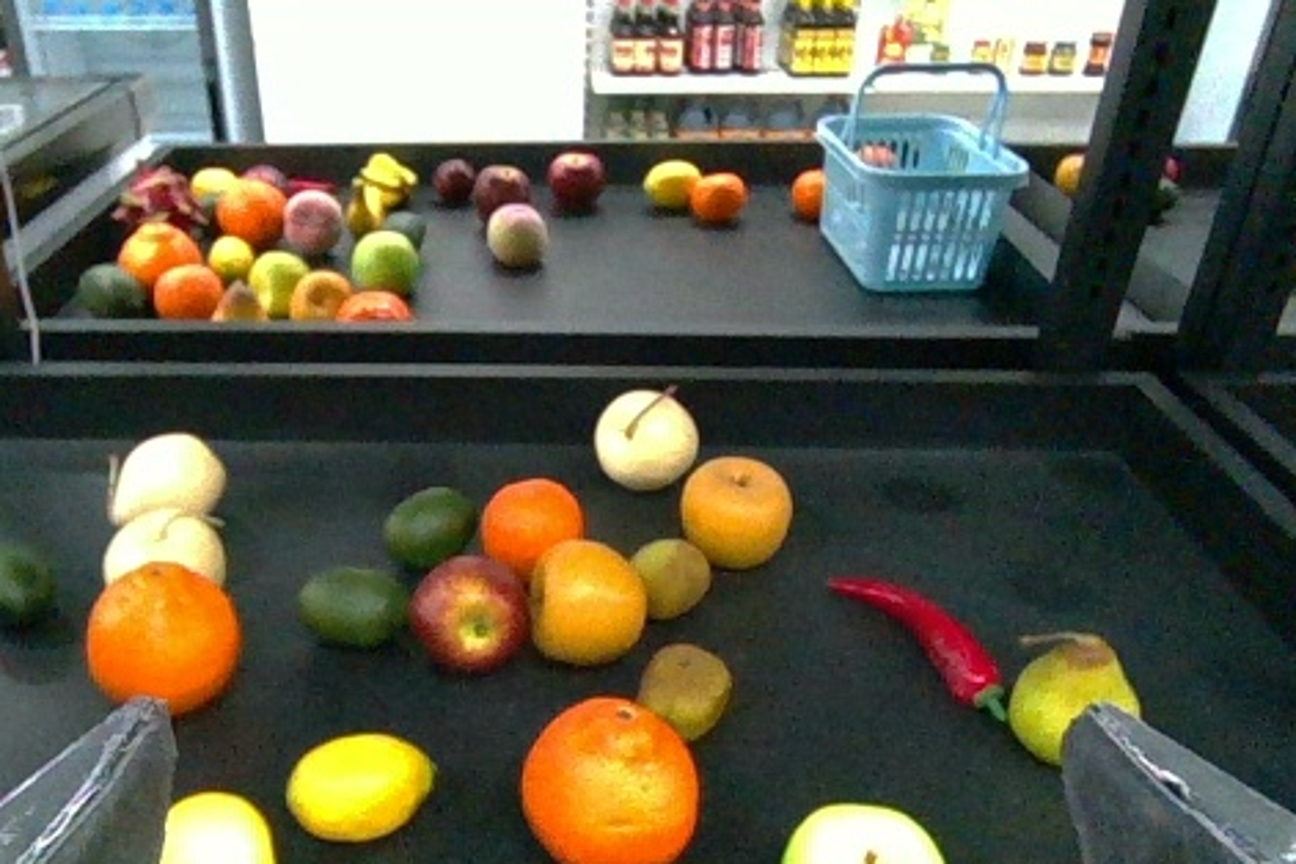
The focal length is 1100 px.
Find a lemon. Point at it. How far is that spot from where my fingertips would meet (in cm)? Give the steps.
Where the fingertips would meet: at (605, 744), depth ≈ 10.0 cm
Lemon: at (359, 785), depth ≈ 61.8 cm
Forward = object depth - fingertip depth = 61.8 - 10.0 = 51.8 cm
Right of the fingertips ≈ -9.8 cm
Down from the fingertips ≈ 14.0 cm
Straight-line distance = √(forward² + right² + down²) = √(51.8² + (-9.8)² + 14.0²) = 54.5 cm
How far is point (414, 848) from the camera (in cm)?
63.2
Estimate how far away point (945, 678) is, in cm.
75.8
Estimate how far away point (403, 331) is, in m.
1.186
